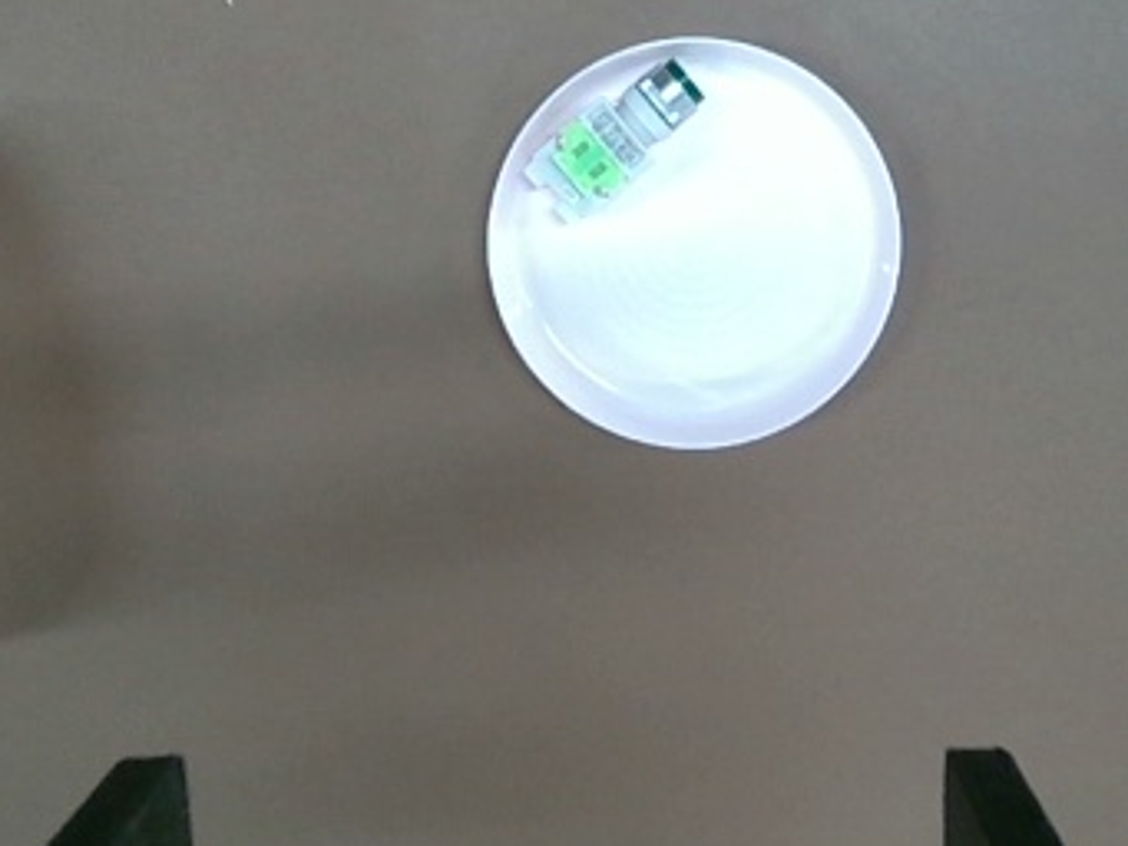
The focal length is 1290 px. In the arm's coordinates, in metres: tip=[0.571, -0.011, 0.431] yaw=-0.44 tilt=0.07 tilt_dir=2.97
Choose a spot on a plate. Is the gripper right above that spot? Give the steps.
Plate: at (693, 315)
Where the gripper would land: (683, 317)
Offset right in the picture ≈ 0.004 m
Offset up in the picture ≈ 0.001 m
Picture right, in the arm's axes = (cos(yaw), sin(yaw)) = (cos(-0.44), sin(-0.44)) = (0.905, -0.426)
Picture up, in the arm's axes = (-sin(yaw), cos(yaw)) = (0.426, 0.905)
Move = offset right × picture right + offset up × picture up = 0.004 × (0.905, -0.426) + 0.001 × (0.426, 0.905) = (0.004, -0.001) m
Goal = tip + move = (0.571, -0.011) + (0.004, -0.001) = (0.575, -0.012) m
Length of the move = √(0.004² + (-0.001)²) = 0.004 m
Lined up (within 0.02 m)? 0.004 < 0.02, so yes
